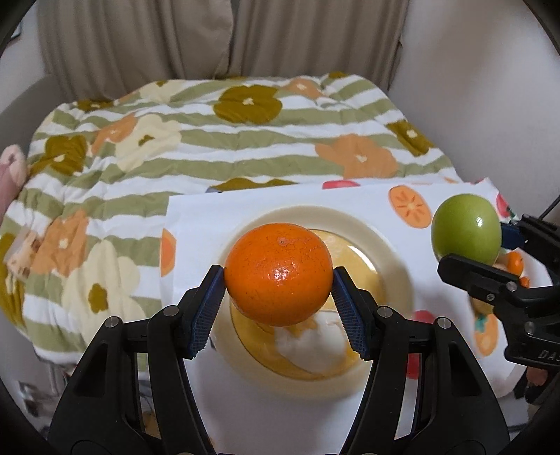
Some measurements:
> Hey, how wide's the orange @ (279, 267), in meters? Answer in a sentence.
A gripper closing on the orange @ (279, 267) needs an opening of about 0.056 m.
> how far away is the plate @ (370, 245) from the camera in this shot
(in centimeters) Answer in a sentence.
The z-distance from the camera to the plate @ (370, 245) is 22.2 cm.
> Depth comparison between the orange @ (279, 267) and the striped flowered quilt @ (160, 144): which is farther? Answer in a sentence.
Checking the orange @ (279, 267) against the striped flowered quilt @ (160, 144), the farther from the camera turns out to be the striped flowered quilt.
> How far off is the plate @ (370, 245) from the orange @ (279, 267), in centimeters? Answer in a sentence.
The orange @ (279, 267) and the plate @ (370, 245) sit about 16.2 cm from each other.
